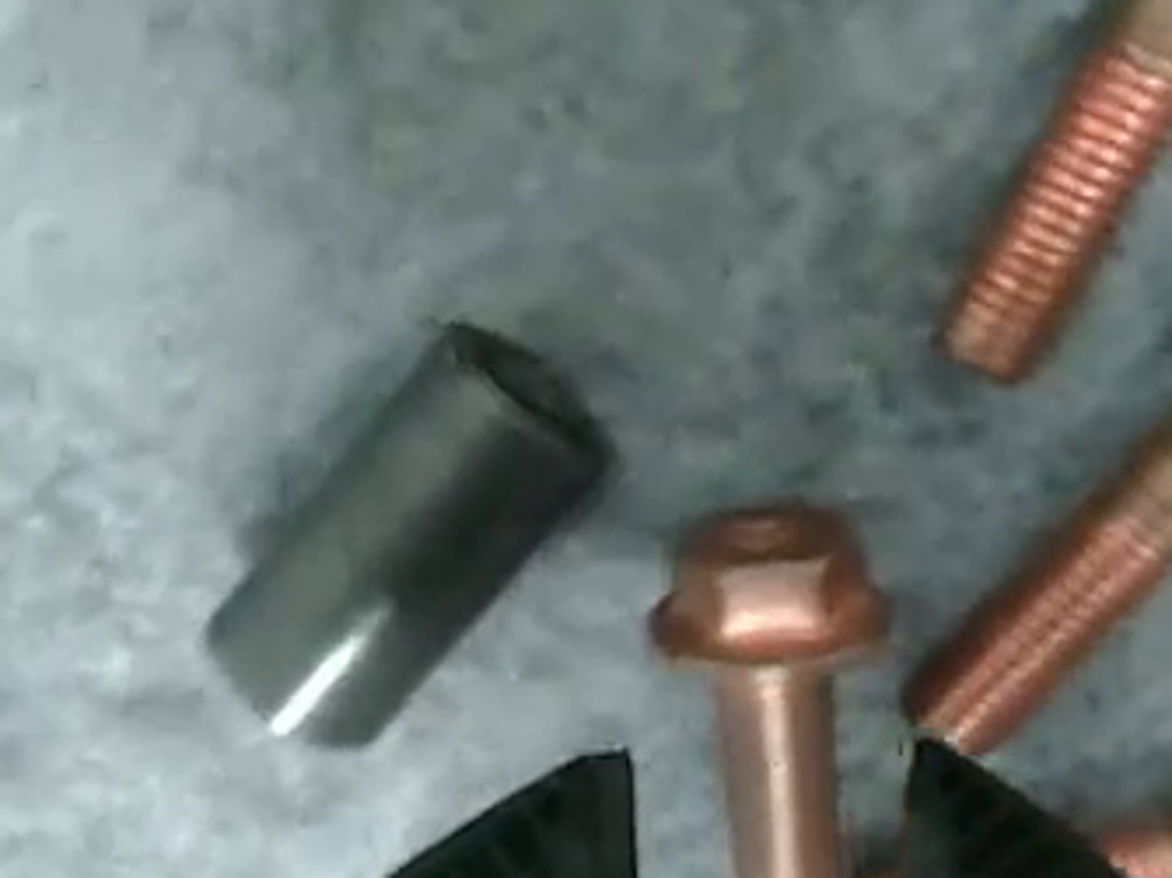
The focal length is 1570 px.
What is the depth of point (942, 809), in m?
0.120
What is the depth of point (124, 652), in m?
0.146
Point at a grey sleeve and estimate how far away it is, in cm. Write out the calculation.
Position in the image: (404, 533)
Edge pixels: (254, 710), (555, 369)
Apparent size = √((555 − 254)² + (710 − 369)²) = 455 px
True size ≈ 3.8 cm
Distance = focal length × true size / apparent size = 1570 × 3.8 / 455 = 13.1 cm
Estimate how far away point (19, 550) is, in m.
0.144
